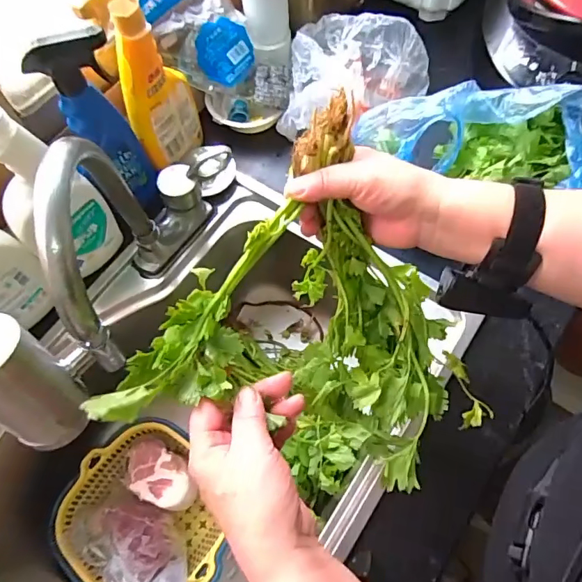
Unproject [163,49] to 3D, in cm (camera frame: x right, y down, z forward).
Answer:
(-17.0, -32.1, 62.8)

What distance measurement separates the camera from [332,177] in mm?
355

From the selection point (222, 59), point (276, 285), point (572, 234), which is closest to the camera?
point (572, 234)

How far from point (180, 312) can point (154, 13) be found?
0.457 metres

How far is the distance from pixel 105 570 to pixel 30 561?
0.087 meters

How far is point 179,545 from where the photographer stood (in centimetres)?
61.2

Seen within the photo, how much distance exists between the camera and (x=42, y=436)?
1.153ft

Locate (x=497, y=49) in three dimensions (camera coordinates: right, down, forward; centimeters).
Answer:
(31.8, -37.3, 72.9)

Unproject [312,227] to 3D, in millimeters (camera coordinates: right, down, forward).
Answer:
(18, -52, 388)

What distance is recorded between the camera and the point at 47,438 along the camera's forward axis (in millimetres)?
355

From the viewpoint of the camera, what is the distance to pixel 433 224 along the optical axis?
35.7 centimetres

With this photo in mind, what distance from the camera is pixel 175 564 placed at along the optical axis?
0.588 m

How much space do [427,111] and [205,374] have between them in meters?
0.422

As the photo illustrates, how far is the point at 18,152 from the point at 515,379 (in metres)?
0.570

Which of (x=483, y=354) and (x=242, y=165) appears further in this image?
(x=242, y=165)

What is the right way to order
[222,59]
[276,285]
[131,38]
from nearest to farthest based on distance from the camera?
[131,38] < [222,59] < [276,285]

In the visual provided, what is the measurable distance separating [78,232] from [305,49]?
1.269 ft

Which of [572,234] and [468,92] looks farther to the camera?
[468,92]

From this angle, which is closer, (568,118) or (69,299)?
(69,299)

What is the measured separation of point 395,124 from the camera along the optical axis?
0.569 meters

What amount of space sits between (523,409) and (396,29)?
0.517m

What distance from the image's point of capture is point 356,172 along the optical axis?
353mm

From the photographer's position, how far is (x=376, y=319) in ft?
1.394
